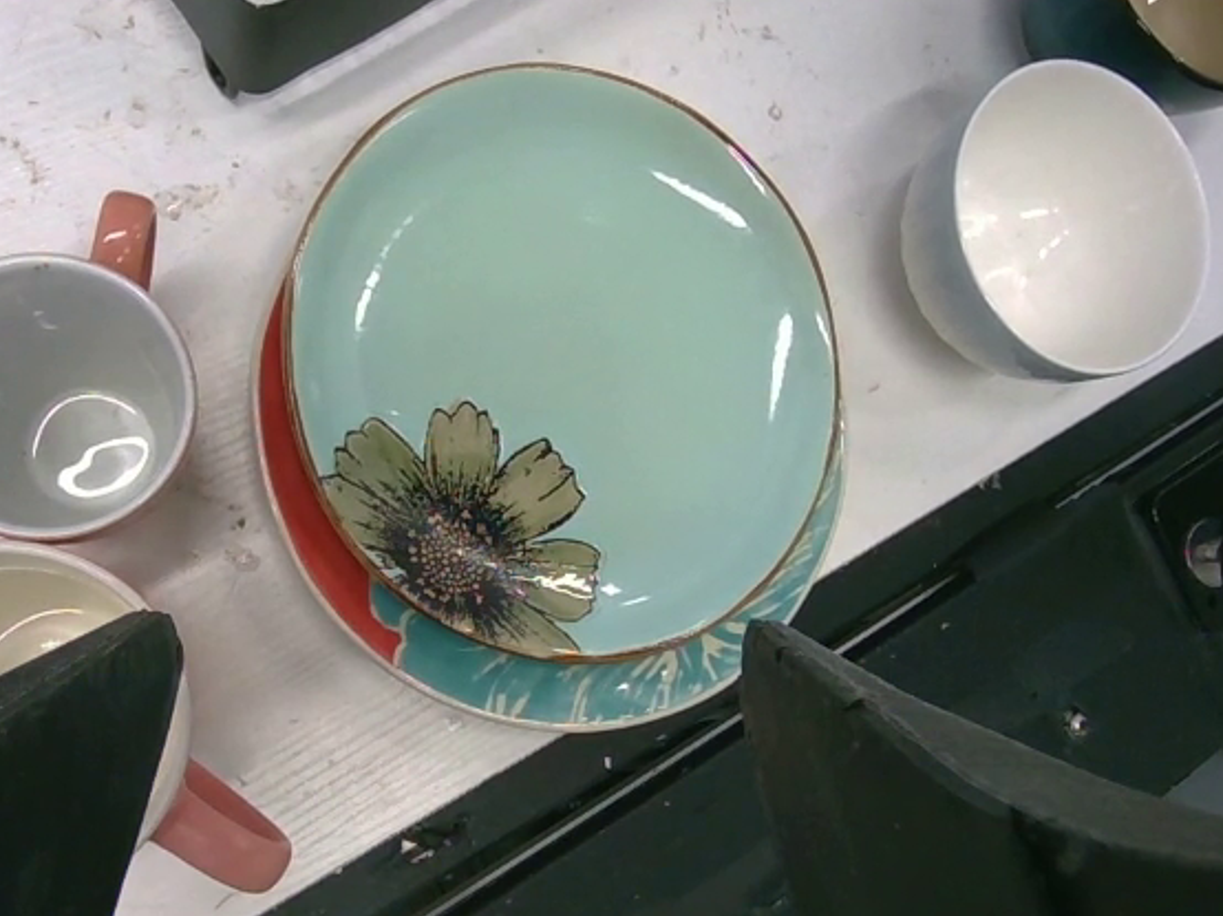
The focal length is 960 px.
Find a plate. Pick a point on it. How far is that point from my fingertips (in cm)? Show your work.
Where the fingertips would meet: pixel (456, 635), depth ≈ 14.9 cm
Plate: pixel (561, 380), depth ≈ 33.4 cm
Forward = object depth - fingertip depth = 33.4 - 14.9 = 18.5 cm
Right of the fingertips ≈ 3.0 cm
Down from the fingertips ≈ -6.8 cm
Total distance = √(forward² + right² + down²) = √(18.5² + 3.0² + (-6.8)²) = 19.9 cm
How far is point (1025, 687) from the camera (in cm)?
40.0
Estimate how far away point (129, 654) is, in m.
0.130
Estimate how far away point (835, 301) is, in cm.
39.0
